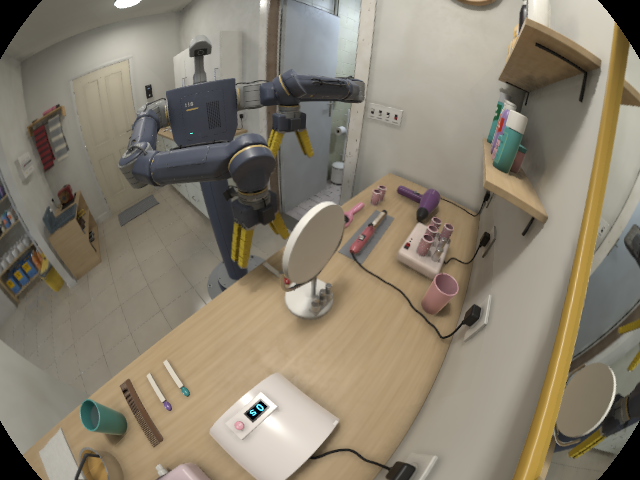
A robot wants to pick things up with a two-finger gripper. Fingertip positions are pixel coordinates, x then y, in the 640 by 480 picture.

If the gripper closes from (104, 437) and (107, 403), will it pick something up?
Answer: Yes

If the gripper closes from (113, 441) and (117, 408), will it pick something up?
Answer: No

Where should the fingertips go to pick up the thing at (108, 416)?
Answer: [[106, 401], [108, 437]]

